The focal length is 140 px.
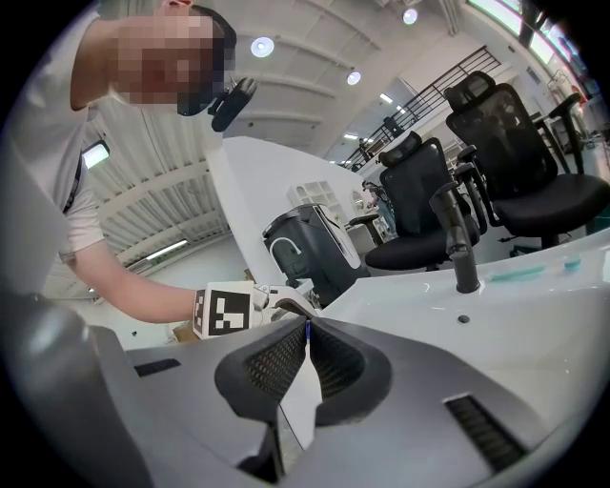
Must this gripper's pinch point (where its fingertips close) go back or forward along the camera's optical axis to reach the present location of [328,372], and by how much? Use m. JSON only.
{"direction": "back", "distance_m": 0.030}

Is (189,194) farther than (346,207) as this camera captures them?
No

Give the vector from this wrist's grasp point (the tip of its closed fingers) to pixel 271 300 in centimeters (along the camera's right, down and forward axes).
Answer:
(-5.4, 3.9, 11.5)

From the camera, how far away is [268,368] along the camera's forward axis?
67 mm

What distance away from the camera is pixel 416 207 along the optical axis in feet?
2.681

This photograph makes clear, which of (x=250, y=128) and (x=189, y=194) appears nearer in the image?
(x=189, y=194)

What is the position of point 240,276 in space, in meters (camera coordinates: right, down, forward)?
(-2.114, 1.009, 4.180)

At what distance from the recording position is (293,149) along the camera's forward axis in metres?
3.311

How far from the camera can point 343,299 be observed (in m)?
0.449

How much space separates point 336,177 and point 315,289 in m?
3.404

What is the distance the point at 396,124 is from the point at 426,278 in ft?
22.037

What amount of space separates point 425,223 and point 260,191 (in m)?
2.574

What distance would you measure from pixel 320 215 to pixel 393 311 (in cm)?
119.3

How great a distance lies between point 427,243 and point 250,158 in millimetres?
3287

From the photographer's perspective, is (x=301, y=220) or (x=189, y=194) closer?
(x=301, y=220)

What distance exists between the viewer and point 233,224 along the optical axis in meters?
1.433

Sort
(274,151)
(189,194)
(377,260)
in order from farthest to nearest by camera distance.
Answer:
(274,151) > (189,194) > (377,260)

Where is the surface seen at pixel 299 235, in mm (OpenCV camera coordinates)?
(-76, -77, 1260)

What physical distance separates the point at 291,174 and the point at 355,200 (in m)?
1.861

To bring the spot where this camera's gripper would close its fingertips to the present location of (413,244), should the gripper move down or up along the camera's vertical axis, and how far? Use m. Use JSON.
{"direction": "up", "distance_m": 0.054}

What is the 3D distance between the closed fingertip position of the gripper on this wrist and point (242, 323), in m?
0.101

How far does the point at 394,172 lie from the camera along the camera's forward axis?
3.111ft

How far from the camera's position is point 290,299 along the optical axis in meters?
0.242

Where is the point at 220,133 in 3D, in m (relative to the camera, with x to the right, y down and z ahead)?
(-1.055, -1.334, 1.311)

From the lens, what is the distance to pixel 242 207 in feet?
4.946

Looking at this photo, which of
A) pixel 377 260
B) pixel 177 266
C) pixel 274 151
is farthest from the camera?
pixel 177 266

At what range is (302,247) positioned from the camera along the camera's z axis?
1.257 meters
